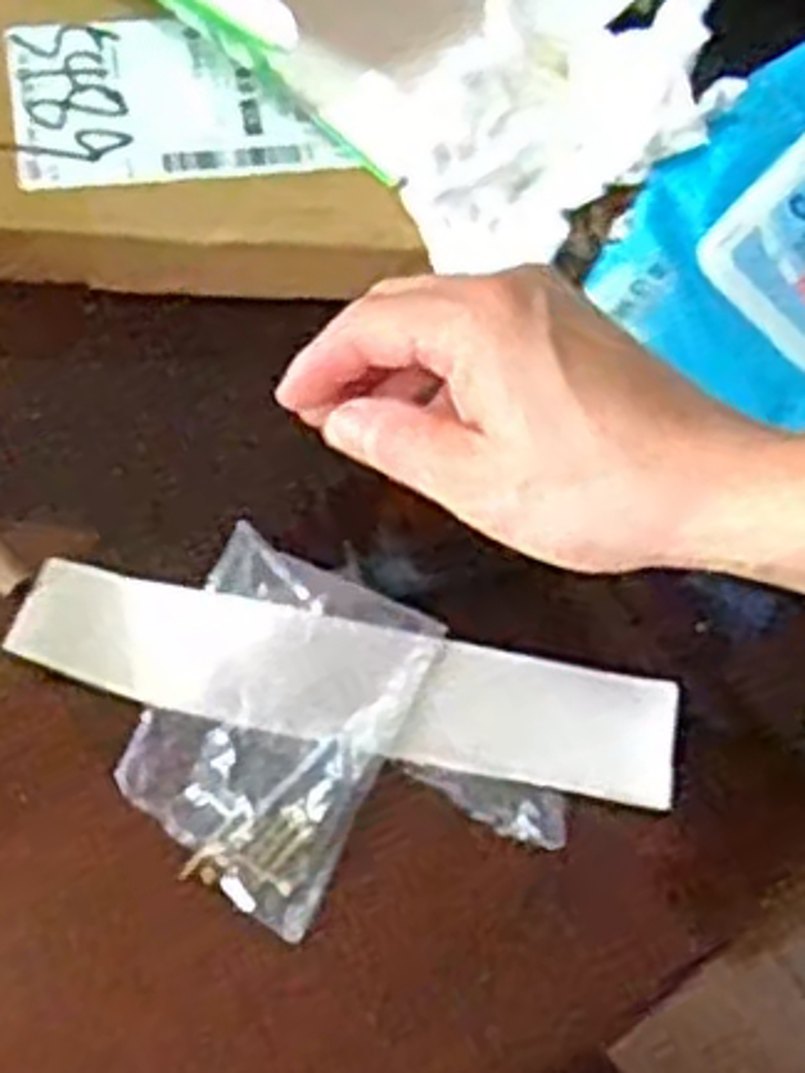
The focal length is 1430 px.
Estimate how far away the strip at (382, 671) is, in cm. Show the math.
Endpoints: (12, 620), (675, 752)
Physical span ~ 21.0 cm
Span in pixels = sqrt((675 - 12)**2 + (752 - 620)**2) = 676 px
Distance from the camera = focal length * physical span / span in pixels = 1430 * 21.0 / 676 = 44.4 cm
